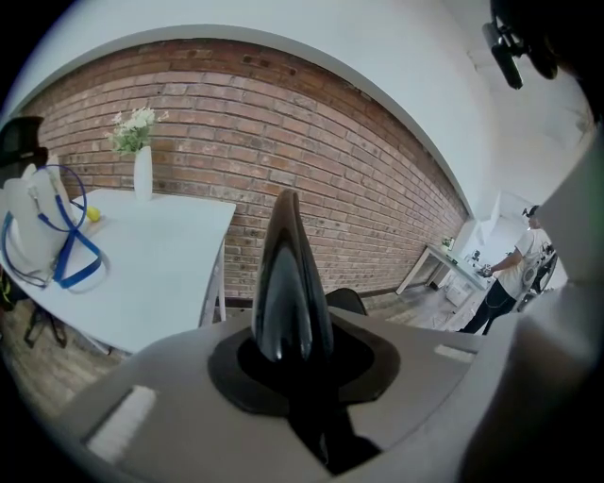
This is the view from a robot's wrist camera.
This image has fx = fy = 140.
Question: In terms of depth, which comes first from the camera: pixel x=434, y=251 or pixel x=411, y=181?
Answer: pixel x=411, y=181

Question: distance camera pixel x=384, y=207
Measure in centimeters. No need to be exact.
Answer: approx. 85 centimeters

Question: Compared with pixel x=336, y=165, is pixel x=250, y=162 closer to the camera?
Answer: yep

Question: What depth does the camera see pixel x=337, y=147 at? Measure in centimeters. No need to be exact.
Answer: approx. 59 centimeters

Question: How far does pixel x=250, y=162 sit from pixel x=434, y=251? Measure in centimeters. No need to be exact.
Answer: approx. 186 centimeters

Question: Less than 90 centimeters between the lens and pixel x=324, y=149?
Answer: yep

